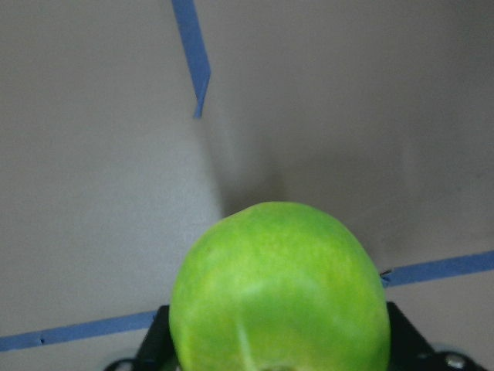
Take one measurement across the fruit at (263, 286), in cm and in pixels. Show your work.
Actual size ≈ 7.3 cm
Endpoints: (174, 286), (381, 286)
Size in pixels = 381 − 174 = 207 px
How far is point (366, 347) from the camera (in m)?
0.110
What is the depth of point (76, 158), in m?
0.184
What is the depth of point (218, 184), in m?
0.177
